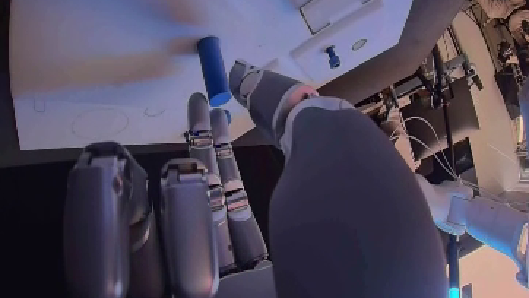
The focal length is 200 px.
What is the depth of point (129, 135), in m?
0.213
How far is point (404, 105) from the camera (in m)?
1.249
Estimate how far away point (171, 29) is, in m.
0.116
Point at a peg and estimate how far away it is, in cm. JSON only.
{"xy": [212, 72], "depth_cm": 12.0}
